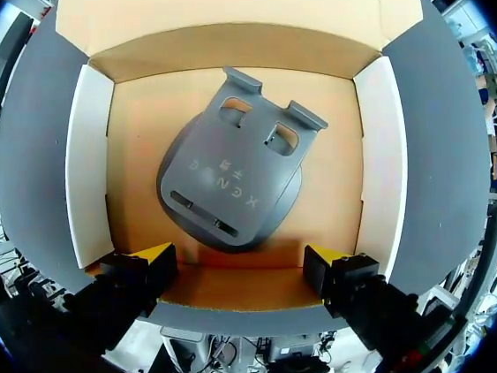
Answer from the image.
Wider than 0.05 metres? I mean the grey metal phone stand.
A) No B) Yes
Answer: B) Yes
distance camera the box
A) 0.019 metres B) 0.095 metres C) 0.032 metres D) 0.055 metres
Answer: B) 0.095 metres
What's the range from the camera to the grey metal phone stand?
A) 0.020 metres B) 0.091 metres C) 0.042 metres D) 0.009 metres
Answer: B) 0.091 metres
